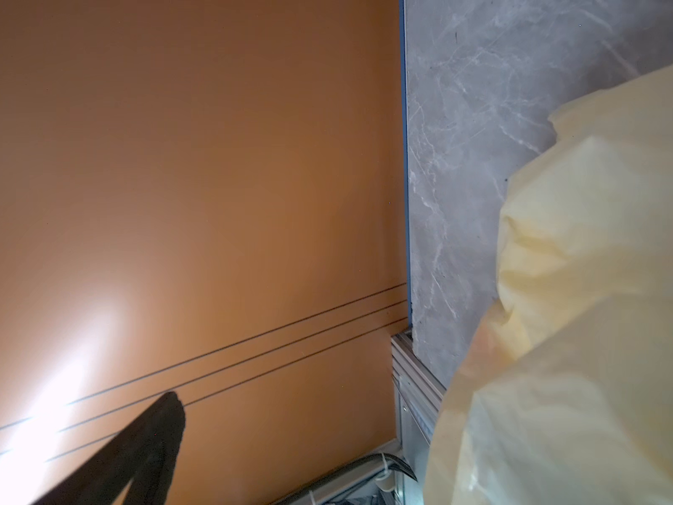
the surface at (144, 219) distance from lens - 345 mm
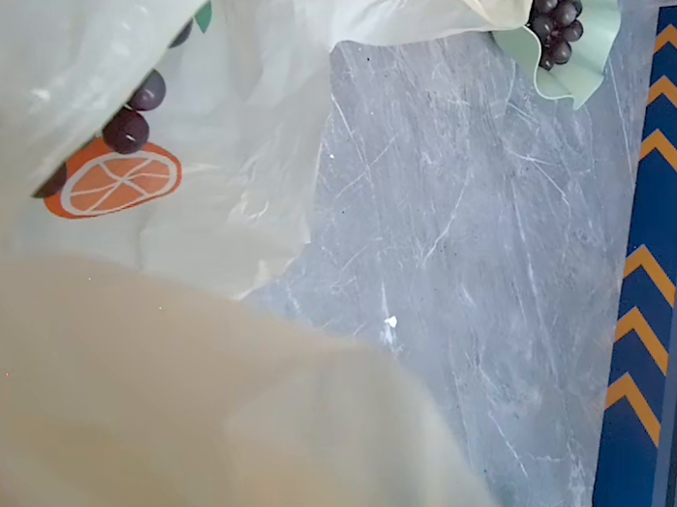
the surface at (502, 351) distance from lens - 605 mm
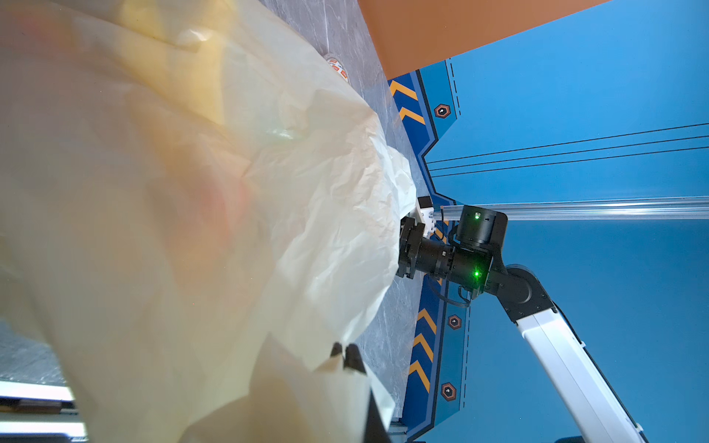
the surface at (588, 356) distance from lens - 328 mm
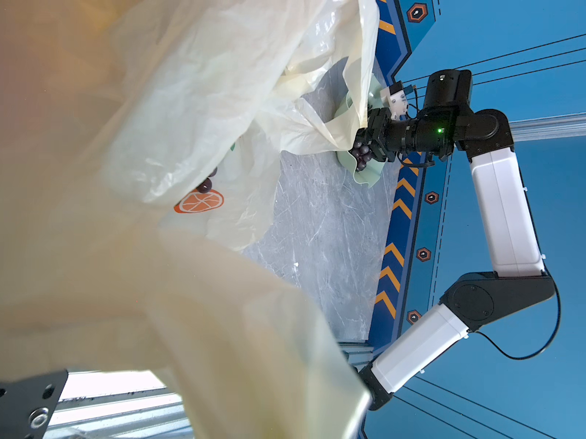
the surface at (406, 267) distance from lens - 861 mm
